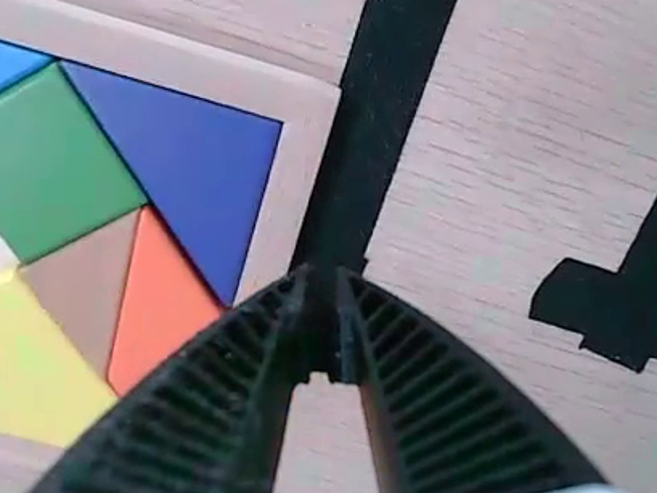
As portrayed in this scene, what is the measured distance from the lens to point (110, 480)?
0.285 feet

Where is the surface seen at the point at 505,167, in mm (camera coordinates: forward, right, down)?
(167, 41, -18)

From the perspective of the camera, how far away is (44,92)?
15.9cm

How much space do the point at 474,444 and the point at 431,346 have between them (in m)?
0.02

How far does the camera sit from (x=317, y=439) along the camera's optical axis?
202 millimetres

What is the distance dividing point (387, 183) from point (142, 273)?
6.2cm

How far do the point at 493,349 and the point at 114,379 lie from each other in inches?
3.79

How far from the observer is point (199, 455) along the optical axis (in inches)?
3.55

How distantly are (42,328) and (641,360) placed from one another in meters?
0.15

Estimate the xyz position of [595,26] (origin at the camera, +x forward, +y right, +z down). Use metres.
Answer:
(0.153, 0.058, -0.048)

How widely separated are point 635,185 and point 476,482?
0.11 meters

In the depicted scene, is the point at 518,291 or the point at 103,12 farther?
the point at 518,291

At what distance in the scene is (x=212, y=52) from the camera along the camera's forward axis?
157mm

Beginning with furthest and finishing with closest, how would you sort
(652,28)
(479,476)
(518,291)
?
1. (518,291)
2. (652,28)
3. (479,476)

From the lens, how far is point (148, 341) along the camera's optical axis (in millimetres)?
185

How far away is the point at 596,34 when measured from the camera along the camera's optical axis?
15.4 centimetres

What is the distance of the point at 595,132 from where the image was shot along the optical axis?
163 mm

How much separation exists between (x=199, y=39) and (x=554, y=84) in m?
0.08

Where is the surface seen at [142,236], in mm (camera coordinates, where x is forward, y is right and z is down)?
(173, -43, -2)

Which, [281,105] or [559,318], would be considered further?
[559,318]

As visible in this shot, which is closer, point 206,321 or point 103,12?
point 103,12

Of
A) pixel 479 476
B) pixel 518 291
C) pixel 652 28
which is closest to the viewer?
pixel 479 476

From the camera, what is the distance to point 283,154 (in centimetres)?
16.6
